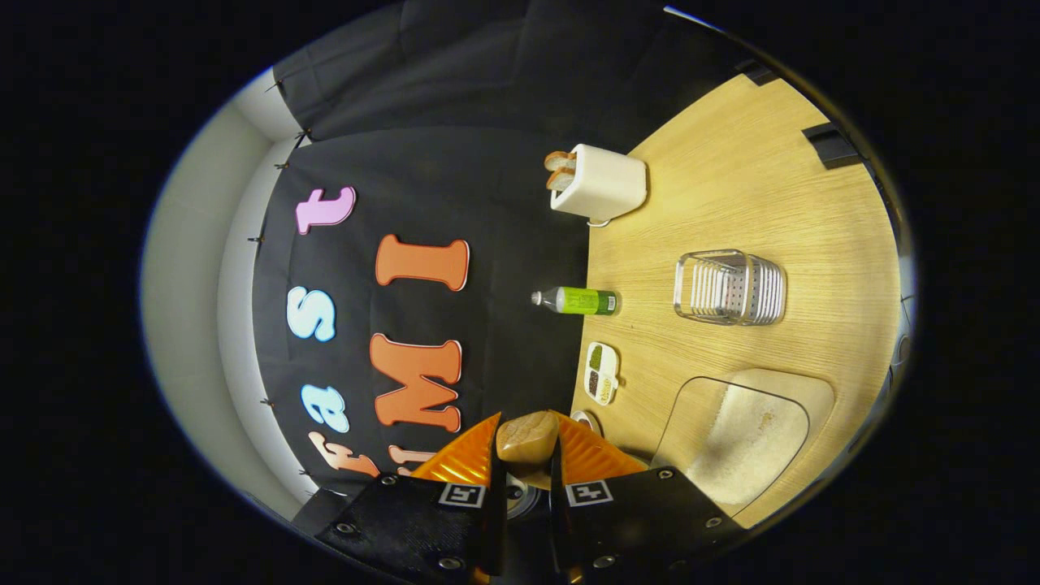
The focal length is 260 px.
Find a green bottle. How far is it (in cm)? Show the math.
Position in the image: (578, 301)
Edge pixels: (531, 297), (617, 304)
Span in pixels = √((617 - 531)² + (304 - 297)²) = 86 px
Physical span ≈ 19.6 cm
Distance from the camera = focal length · physical span / span in pixels = 260 · 19.6 / 86 = 59.3 cm
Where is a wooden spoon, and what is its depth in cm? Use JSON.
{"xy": [526, 443], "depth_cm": 8.2}
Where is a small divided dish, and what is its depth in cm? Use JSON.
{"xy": [601, 374], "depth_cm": 60.8}
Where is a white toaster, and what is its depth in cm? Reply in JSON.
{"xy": [601, 191], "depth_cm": 43.2}
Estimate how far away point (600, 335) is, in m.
0.69
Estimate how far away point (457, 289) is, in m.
0.77
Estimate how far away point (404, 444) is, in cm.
73.5
